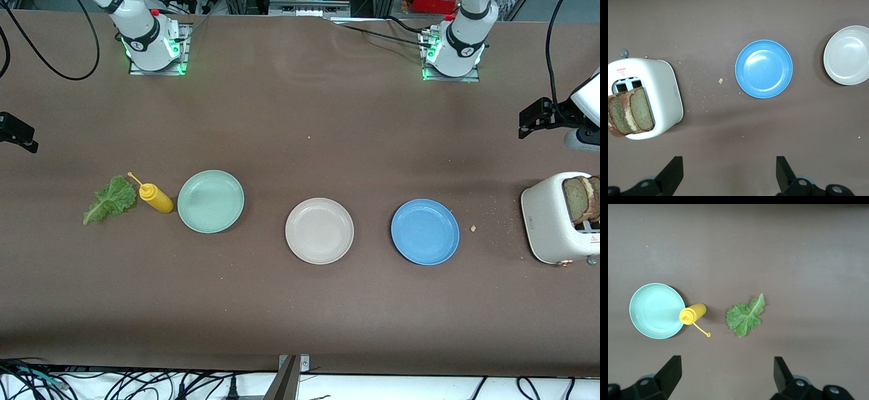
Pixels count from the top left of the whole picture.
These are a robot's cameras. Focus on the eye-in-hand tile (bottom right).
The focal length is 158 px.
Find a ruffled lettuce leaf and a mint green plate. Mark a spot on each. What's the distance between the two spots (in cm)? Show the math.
Ruffled lettuce leaf: at (746, 315), depth ≈ 55.6 cm
Mint green plate: at (654, 310), depth ≈ 56.8 cm
Offset in the image plane ≈ 33.3 cm
Depth offset = 56.8 − 55.6 = 1.2 cm
Total distance = √(offset in the image plane² + depth offset²) = √(33.3² + 1.2²) = 33.3 cm
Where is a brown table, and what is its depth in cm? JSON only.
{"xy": [779, 253], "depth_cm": 54.8}
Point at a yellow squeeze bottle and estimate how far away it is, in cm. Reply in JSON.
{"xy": [692, 315], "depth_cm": 42.4}
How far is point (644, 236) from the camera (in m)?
0.54
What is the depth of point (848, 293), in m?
0.56
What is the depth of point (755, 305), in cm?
55.1
